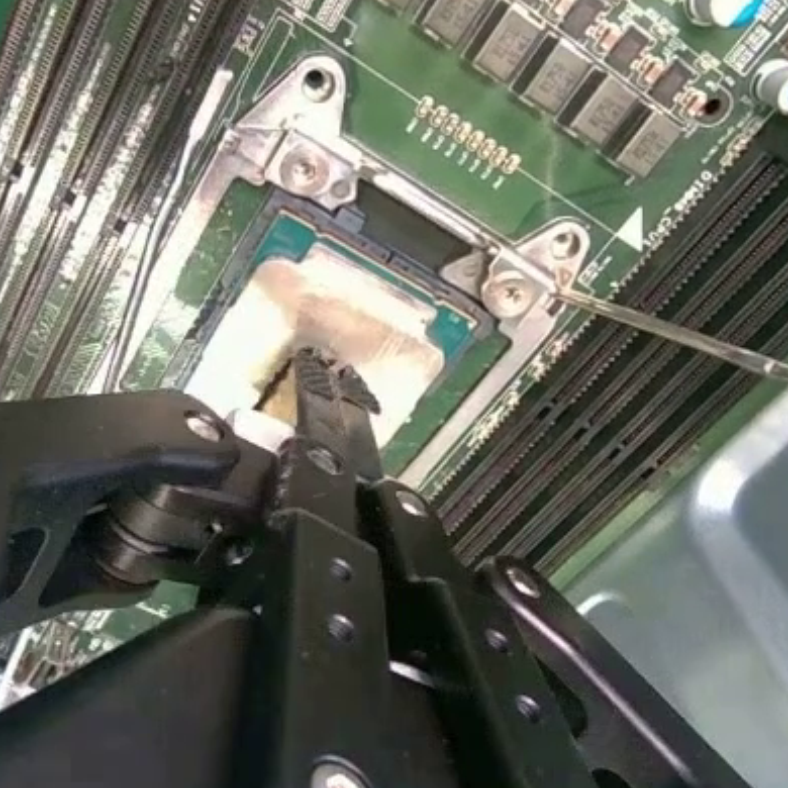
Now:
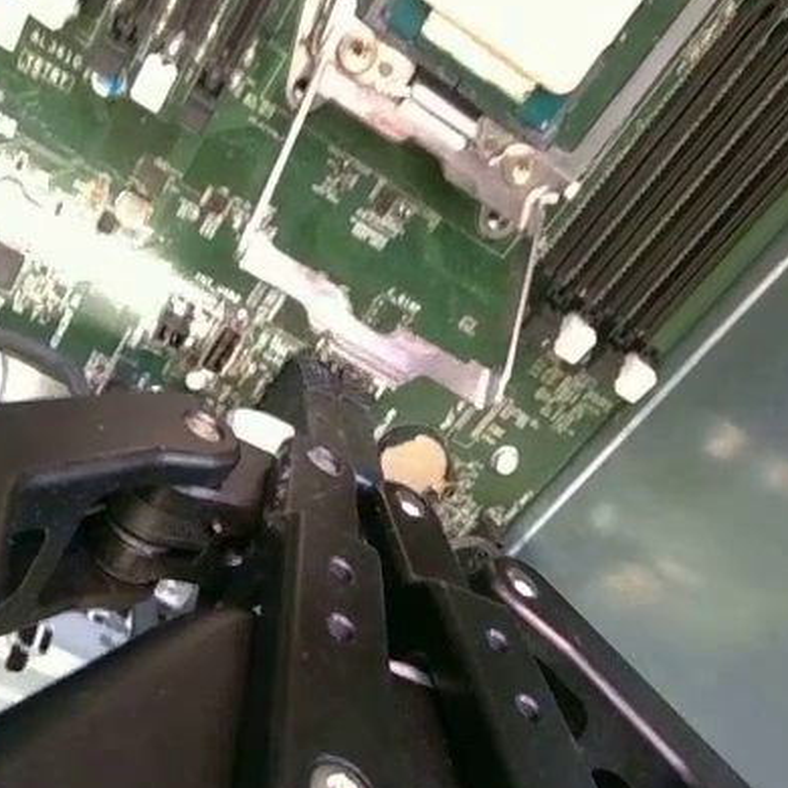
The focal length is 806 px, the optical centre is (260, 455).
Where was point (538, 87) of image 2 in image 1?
hidden
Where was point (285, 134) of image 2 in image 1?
hidden
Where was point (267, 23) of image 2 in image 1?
hidden
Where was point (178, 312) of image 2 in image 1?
hidden
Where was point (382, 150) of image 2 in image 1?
hidden
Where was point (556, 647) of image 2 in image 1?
on the gripper
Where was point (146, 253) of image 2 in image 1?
out of view
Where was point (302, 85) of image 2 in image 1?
hidden
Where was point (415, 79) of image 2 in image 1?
hidden
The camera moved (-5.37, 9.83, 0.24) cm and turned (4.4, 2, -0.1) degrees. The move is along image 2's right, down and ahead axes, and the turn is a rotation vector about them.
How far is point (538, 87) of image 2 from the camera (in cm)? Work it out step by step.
Match in image 1: hidden, so can't triangulate
Estimated depth ~ 17.5 cm
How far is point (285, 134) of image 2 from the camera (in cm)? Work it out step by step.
Match in image 1: hidden, so can't triangulate
Estimated depth ~ 18.6 cm
